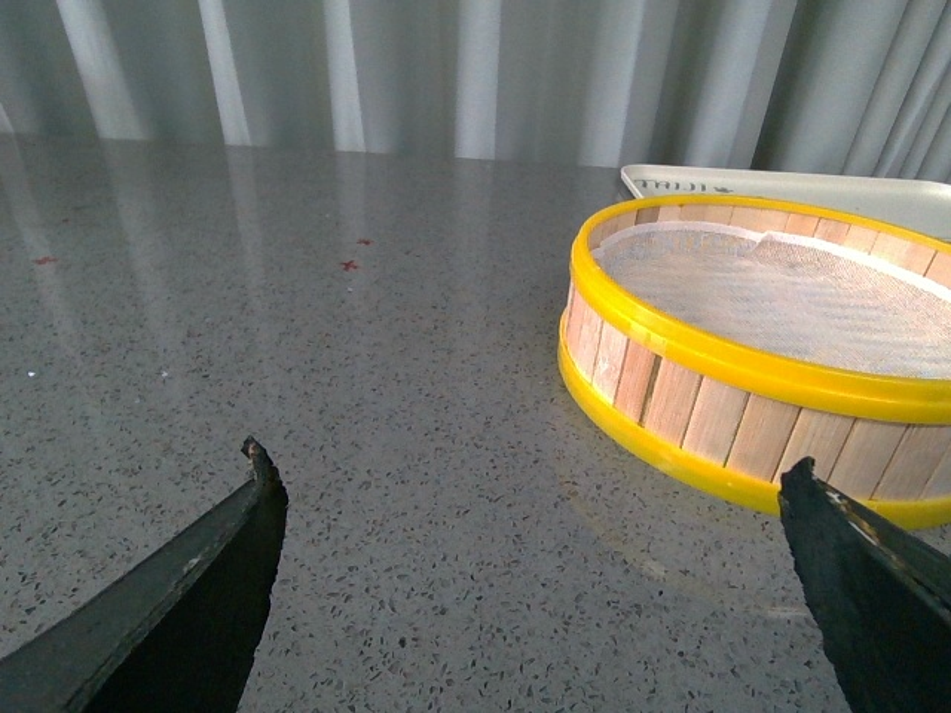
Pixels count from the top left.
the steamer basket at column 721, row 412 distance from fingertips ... 0.149 meters
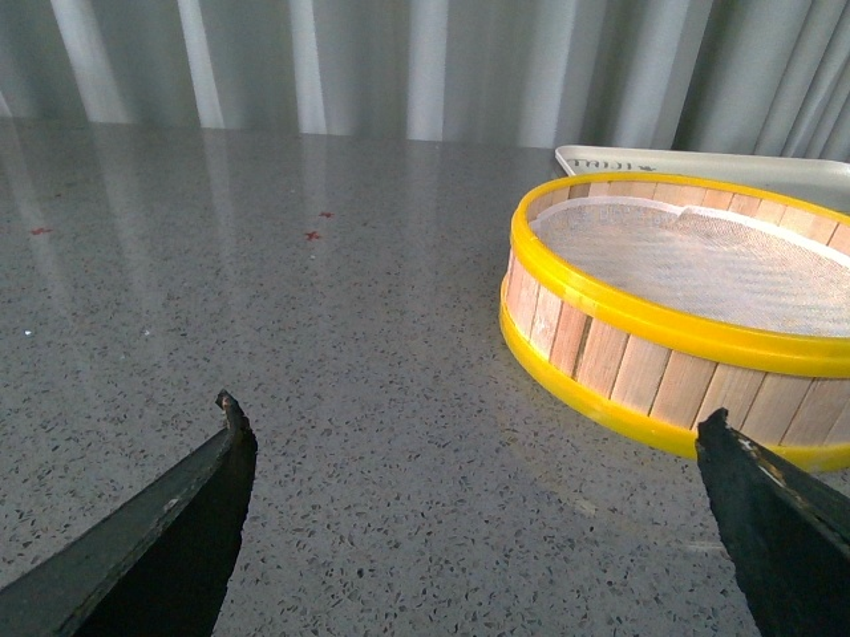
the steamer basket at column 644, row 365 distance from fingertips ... 0.149 meters
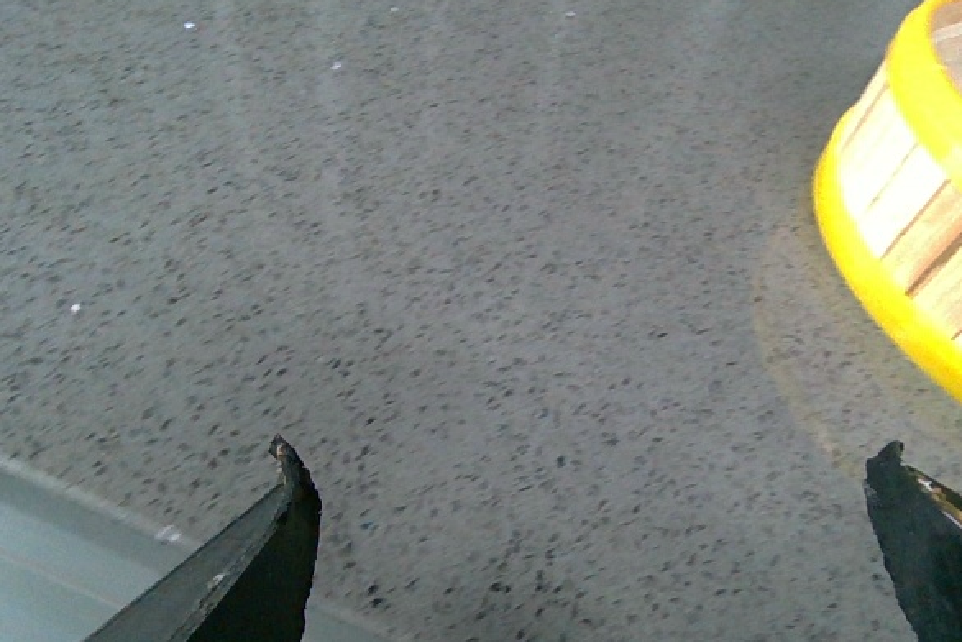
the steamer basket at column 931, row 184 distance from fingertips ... 0.169 meters
